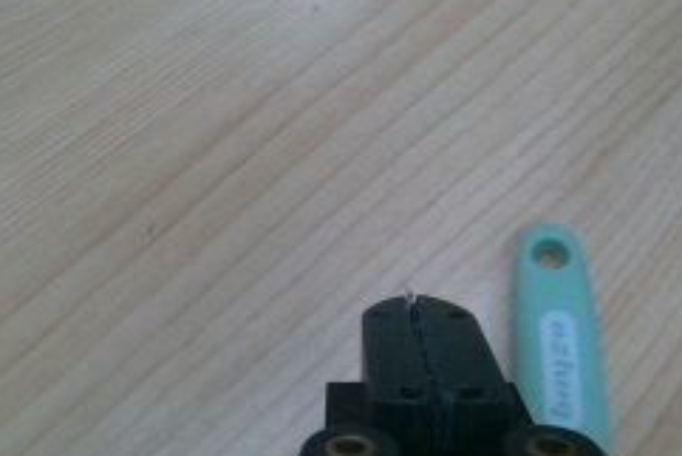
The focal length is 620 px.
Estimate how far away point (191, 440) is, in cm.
13.3
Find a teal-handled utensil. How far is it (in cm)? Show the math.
Location: (561, 346)
Edges: (511, 343), (598, 333)
Size in pixels = sqrt((598 - 511)^2 + (343 - 333)^2) = 88 px
Physical size ≈ 1.8 cm
Distance from the camera = focal length * physical size / size in pixels = 620 * 1.8 / 88 = 12.7 cm
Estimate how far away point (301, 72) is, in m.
0.167
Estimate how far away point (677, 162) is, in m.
0.145
